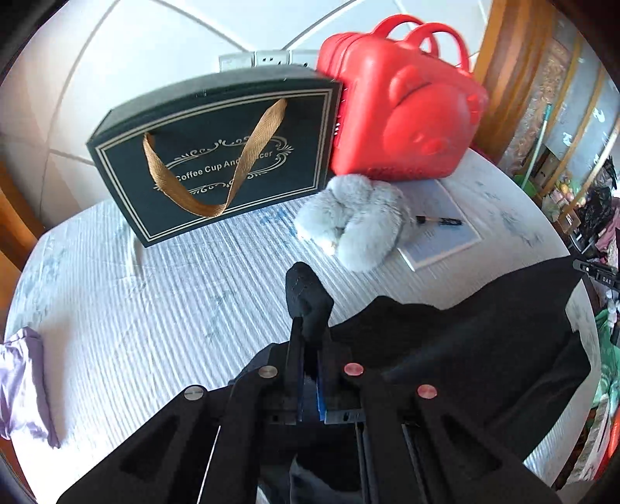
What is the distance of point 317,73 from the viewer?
23.0cm

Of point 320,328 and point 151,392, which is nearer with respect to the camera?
point 320,328

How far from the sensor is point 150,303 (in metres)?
0.232

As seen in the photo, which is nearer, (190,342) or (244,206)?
(190,342)

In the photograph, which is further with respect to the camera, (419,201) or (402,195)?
(419,201)

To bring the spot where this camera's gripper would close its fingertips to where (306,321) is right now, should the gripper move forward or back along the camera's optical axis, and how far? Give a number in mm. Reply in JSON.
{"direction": "back", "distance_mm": 34}

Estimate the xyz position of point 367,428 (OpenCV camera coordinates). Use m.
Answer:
(0.016, 0.044, 0.051)

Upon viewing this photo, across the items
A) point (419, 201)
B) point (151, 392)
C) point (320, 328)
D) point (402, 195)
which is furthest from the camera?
point (419, 201)

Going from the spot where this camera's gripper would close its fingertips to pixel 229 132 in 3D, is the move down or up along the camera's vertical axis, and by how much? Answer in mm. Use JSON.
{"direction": "up", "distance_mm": 169}

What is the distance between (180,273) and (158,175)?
0.406 feet

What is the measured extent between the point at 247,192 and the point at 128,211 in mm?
153

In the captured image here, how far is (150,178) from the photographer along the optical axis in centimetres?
20.2

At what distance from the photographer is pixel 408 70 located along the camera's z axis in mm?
194

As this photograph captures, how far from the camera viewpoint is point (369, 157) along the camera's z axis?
296 millimetres

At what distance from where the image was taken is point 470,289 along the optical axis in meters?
0.283

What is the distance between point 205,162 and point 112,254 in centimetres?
19.6

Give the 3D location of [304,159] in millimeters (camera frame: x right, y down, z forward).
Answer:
(-4, -132, 287)

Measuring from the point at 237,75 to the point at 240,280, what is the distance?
24.2 cm

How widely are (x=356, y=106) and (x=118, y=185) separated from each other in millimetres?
285

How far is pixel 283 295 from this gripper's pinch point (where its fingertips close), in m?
0.127

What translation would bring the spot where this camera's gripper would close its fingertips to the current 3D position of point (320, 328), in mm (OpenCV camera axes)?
(6, -8, -36)

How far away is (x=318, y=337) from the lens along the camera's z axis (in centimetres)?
9.6

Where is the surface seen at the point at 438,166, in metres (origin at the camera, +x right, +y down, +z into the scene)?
(0.236, -0.173, 0.359)

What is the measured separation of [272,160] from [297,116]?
0.204 feet

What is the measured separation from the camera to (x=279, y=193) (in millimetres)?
314

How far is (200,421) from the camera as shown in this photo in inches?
2.12

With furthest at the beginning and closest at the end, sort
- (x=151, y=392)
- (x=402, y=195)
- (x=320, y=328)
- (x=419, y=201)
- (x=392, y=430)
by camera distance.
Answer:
(x=419, y=201) > (x=402, y=195) > (x=151, y=392) > (x=320, y=328) > (x=392, y=430)
